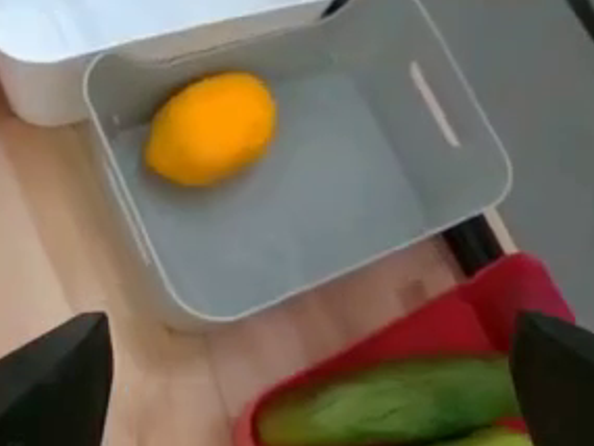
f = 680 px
the yellow-orange lemon measured width: 66mm
distance camera to the yellow-orange lemon: 351mm
